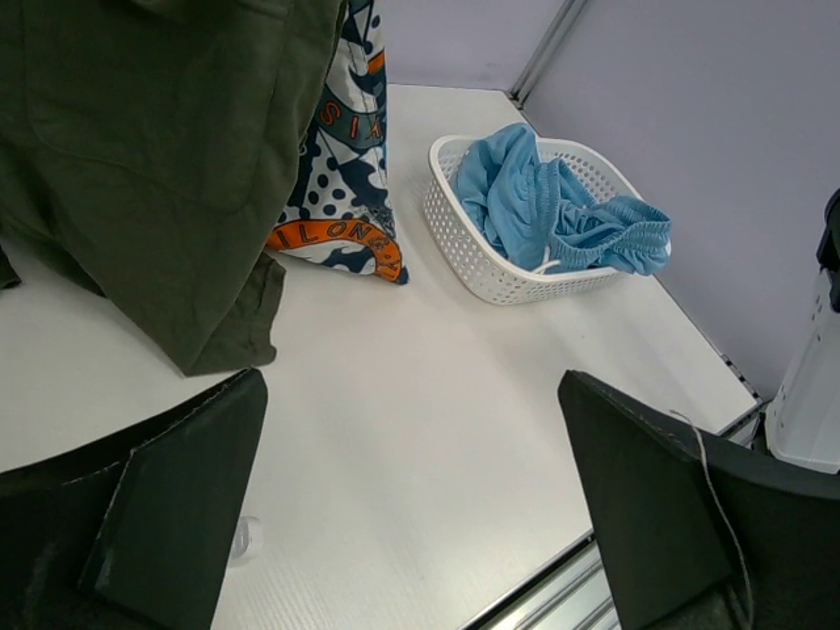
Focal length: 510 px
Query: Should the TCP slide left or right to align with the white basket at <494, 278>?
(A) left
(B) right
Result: (B) right
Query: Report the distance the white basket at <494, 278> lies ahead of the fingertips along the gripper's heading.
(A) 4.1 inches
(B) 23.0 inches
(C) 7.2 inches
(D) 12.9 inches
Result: (D) 12.9 inches
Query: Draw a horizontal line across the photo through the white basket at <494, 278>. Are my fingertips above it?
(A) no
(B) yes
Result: (A) no
